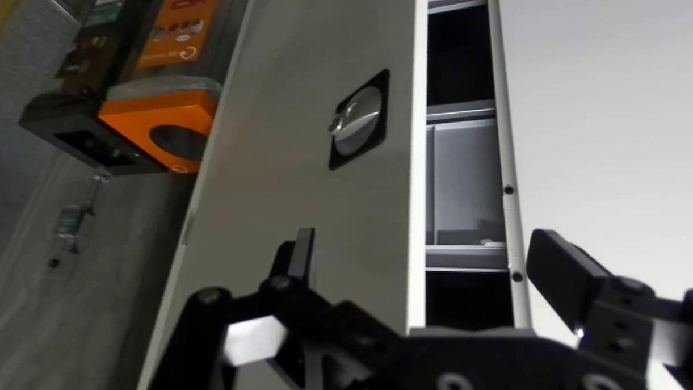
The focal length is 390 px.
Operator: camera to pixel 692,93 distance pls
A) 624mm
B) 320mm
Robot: A
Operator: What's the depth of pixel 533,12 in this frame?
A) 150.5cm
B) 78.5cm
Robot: B
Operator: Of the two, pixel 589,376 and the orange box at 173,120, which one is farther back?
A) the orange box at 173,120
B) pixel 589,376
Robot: A
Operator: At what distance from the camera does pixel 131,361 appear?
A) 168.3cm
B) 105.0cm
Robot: B
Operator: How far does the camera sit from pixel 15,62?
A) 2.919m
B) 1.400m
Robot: B
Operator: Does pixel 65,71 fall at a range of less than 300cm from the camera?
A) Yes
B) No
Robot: A
